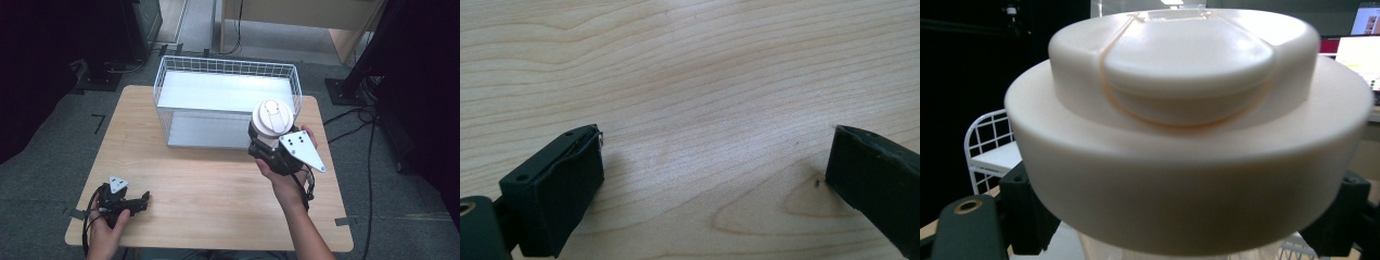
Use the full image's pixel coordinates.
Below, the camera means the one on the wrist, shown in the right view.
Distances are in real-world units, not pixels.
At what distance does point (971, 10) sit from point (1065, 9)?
43.5 centimetres

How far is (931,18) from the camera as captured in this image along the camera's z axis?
3.208ft

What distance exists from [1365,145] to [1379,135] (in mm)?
86

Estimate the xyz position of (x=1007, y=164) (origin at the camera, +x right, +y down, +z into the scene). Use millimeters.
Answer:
(-178, 43, 295)

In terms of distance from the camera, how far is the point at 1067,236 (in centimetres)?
43.4

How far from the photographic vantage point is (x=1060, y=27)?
131.9 cm

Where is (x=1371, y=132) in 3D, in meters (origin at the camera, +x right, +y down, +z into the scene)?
(1.249, 0.016, 1.341)

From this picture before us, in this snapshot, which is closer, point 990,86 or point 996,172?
point 996,172

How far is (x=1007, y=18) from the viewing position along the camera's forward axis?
126.3 cm

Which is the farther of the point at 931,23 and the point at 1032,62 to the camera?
the point at 1032,62

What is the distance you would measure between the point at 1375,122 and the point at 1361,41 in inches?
22.18

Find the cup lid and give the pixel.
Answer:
(1187, 109)

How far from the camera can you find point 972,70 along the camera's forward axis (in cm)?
114.2

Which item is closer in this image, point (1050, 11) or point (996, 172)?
point (996, 172)

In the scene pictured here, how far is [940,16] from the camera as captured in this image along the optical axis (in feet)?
3.309

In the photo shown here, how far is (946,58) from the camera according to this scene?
103.2 cm

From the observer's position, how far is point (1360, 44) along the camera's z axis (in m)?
1.522

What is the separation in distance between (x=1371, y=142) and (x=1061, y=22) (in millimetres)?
1873
